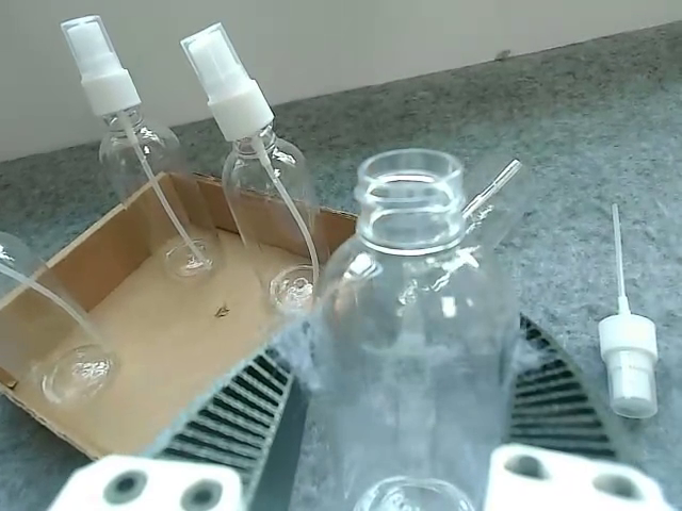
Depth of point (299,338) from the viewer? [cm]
11.9 cm.
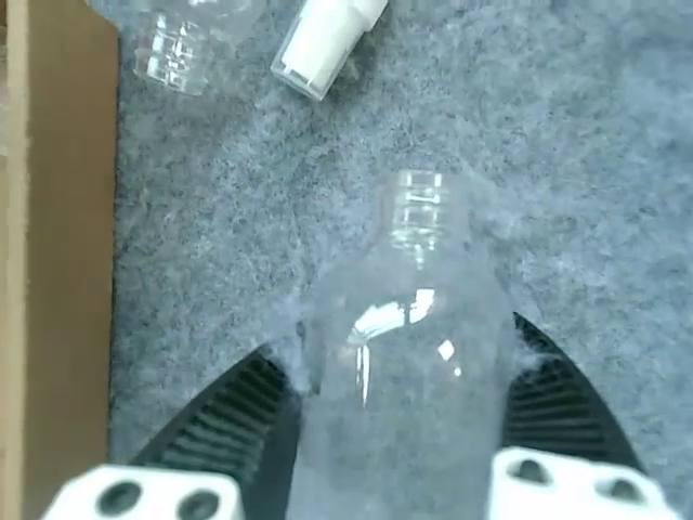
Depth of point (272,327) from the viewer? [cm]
16.0 cm.
